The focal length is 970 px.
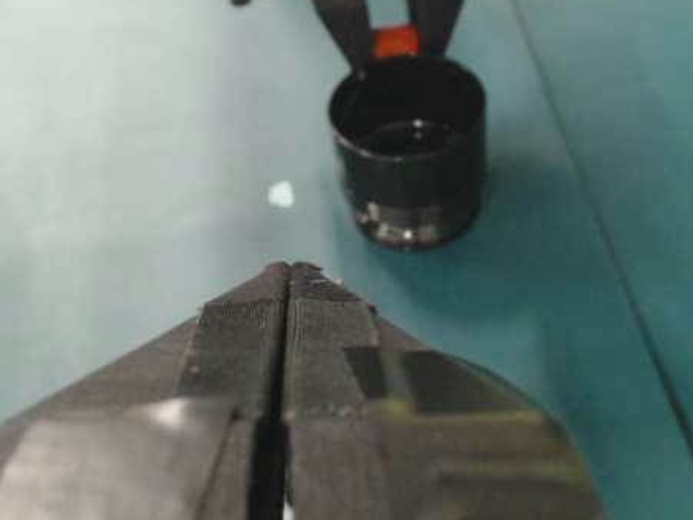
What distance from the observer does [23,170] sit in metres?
0.54

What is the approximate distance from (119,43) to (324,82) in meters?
0.14

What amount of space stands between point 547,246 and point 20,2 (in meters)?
0.41

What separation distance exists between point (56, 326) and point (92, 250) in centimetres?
5.1

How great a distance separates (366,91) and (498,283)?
113 millimetres

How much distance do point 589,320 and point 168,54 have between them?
32.0 centimetres

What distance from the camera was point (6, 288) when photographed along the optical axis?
476 millimetres

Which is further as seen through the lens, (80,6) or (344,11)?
(80,6)

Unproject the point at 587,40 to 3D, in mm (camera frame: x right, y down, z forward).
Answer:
(143, -130, 576)

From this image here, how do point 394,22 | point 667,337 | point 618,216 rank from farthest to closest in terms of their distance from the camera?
point 394,22, point 618,216, point 667,337

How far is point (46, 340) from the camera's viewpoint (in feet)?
1.48

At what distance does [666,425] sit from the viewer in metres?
0.39

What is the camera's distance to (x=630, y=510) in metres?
0.37

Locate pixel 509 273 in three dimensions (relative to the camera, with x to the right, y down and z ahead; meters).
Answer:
(0.077, 0.006, 0.456)

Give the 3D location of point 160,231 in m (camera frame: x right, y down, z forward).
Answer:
(-0.095, -0.015, 0.495)

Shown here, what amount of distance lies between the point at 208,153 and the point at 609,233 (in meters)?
0.22

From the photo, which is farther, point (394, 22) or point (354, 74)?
point (394, 22)

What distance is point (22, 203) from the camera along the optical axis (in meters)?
0.52

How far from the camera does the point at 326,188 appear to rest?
50.6 centimetres

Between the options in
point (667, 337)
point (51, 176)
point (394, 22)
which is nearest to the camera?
point (667, 337)

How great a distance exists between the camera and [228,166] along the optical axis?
0.53 metres

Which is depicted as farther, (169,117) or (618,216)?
(169,117)

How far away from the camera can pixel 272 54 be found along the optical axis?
0.59 m
